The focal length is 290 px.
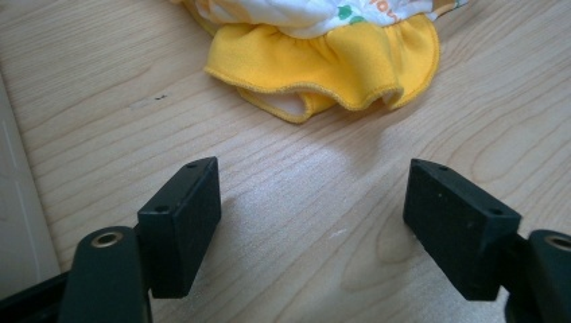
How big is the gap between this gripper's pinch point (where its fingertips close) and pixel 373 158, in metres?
0.027

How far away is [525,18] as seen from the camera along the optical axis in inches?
6.35

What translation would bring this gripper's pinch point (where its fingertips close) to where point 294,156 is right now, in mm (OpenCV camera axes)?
(-6, -9, 3)

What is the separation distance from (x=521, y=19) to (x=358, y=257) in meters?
0.166

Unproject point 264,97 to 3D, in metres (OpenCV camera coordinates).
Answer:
(-0.009, -0.027, 0.125)

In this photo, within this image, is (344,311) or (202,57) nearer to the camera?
(344,311)

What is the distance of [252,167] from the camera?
11.5 cm

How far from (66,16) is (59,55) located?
0.103 feet

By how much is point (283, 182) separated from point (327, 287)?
0.131 feet

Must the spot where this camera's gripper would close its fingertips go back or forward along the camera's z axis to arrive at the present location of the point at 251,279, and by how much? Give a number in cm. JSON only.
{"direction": "back", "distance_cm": 1.8}

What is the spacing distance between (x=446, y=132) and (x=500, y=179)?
0.027m

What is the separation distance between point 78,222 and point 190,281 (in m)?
0.062

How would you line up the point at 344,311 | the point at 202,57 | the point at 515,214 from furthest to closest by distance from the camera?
the point at 202,57, the point at 344,311, the point at 515,214

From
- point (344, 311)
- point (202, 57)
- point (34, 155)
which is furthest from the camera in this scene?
point (202, 57)

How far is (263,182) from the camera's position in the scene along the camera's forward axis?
0.112m

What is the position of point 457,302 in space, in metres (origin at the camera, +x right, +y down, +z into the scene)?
(0.054, 0.045, 0.092)

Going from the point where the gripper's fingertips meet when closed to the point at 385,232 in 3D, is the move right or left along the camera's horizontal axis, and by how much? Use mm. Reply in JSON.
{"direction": "right", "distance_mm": 26}

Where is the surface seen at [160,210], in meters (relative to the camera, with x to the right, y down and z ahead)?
(-0.027, 0.011, 0.063)

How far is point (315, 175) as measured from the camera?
0.113m

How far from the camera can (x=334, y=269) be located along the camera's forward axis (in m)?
0.097

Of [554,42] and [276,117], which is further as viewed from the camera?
[554,42]

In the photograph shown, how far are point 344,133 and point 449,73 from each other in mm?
65

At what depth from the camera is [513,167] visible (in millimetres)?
116

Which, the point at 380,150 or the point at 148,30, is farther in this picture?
the point at 148,30

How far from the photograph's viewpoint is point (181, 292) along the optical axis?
0.222ft

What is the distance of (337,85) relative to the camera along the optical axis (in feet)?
0.371

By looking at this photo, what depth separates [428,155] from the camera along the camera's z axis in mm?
118
